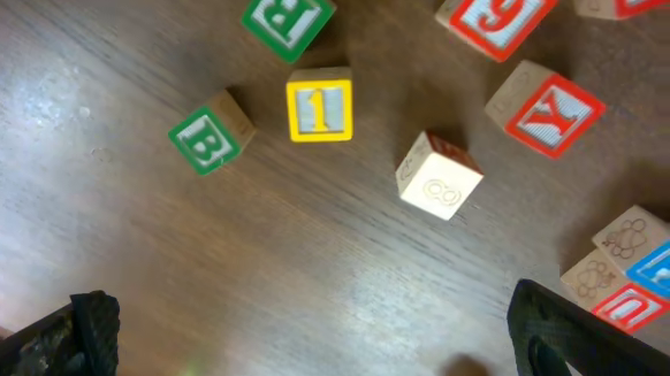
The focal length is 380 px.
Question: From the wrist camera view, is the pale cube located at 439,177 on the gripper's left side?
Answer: no

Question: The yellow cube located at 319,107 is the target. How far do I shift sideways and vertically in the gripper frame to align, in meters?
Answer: right: 0.009 meters / up: 0.024 meters

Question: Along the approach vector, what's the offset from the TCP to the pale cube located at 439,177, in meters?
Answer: 0.096 meters

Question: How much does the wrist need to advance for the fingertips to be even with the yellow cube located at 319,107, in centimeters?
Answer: 10.5 centimeters

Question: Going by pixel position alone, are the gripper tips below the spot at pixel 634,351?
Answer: no

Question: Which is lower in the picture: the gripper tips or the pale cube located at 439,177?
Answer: the gripper tips

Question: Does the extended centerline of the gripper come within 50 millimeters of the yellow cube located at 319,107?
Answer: yes

